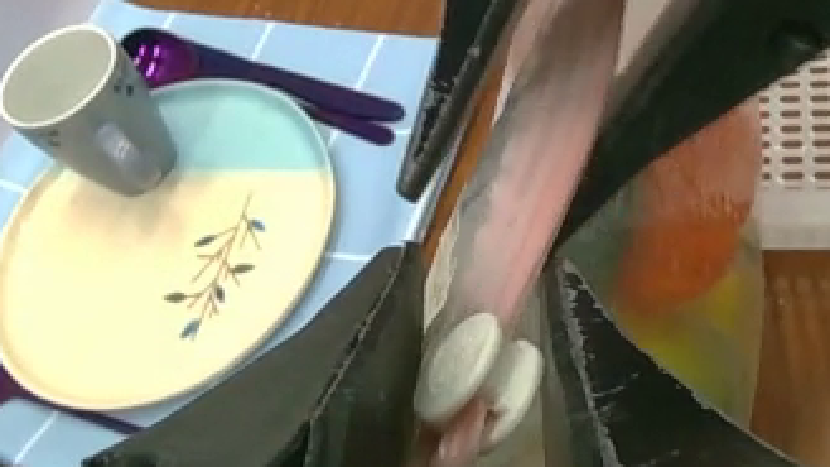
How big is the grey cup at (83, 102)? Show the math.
Actual size ~ 10.1 cm
Opposite edges: (28, 47), (160, 179)
Size in pixels = sqrt((160 - 28)**2 + (179 - 47)**2) = 187 px
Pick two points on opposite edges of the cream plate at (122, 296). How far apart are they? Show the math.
Actual size ~ 20.5 cm
Opposite edges: (6, 362), (322, 140)
Size in pixels = sqrt((322 - 6)**2 + (362 - 140)**2) = 386 px
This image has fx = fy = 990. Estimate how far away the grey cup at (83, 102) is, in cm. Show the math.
Depth = focal length * actual size / size in pixels = 990 * 10.1 / 187 = 53.5 cm
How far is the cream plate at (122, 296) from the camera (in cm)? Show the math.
Depth = focal length * actual size / size in pixels = 990 * 20.5 / 386 = 52.6 cm
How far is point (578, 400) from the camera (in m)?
0.09
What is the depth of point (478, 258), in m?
0.15
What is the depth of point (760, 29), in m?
0.14
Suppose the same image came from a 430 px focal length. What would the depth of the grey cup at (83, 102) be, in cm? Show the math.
Depth = focal length * actual size / size in pixels = 430 * 10.1 / 187 = 23.2 cm
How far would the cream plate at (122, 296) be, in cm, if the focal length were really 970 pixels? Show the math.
Depth = focal length * actual size / size in pixels = 970 * 20.5 / 386 = 51.5 cm
